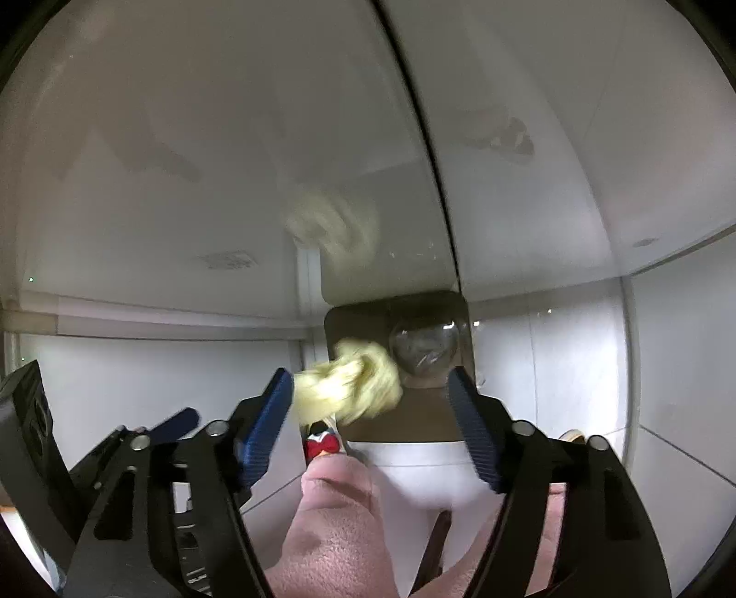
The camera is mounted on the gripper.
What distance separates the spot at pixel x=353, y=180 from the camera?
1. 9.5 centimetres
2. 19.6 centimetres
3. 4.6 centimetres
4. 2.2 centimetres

1.

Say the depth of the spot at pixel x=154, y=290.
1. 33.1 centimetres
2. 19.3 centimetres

2.

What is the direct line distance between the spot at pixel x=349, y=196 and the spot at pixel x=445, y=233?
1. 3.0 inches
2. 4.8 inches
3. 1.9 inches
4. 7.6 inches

1.

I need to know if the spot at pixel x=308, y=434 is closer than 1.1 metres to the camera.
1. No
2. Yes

2.

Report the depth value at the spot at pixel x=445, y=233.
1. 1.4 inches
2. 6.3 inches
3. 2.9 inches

2.

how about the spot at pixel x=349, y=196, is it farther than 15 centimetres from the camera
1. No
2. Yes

1.

